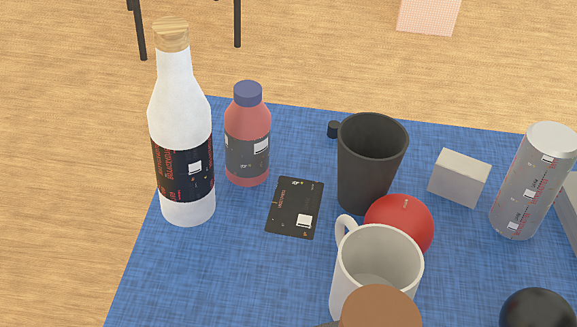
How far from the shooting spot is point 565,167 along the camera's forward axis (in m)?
0.56

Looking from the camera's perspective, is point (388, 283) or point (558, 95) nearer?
point (388, 283)

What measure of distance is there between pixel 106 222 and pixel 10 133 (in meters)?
0.54

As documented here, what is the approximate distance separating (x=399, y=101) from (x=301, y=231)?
5.458 ft

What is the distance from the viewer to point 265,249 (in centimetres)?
62.1

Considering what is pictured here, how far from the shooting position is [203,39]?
8.020ft

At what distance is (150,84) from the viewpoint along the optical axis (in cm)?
221.4

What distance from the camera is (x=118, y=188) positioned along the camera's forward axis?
1.84 m

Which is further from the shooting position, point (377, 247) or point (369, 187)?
point (369, 187)

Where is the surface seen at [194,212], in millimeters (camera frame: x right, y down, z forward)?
(-99, 51, 622)

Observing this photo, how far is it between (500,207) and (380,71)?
1.77 metres

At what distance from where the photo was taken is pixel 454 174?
0.66 m

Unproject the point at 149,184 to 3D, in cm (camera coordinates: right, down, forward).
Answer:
(-43.9, 6.8, 186.0)

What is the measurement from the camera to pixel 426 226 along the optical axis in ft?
1.91

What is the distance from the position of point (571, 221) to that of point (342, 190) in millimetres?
253

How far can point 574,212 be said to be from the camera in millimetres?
640

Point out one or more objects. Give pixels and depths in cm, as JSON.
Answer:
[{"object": "can", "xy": [533, 179], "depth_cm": 58.0}, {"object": "cap", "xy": [333, 129], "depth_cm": 73.5}, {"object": "card", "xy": [294, 208], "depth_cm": 66.2}, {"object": "bottle", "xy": [180, 129], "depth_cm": 53.8}]
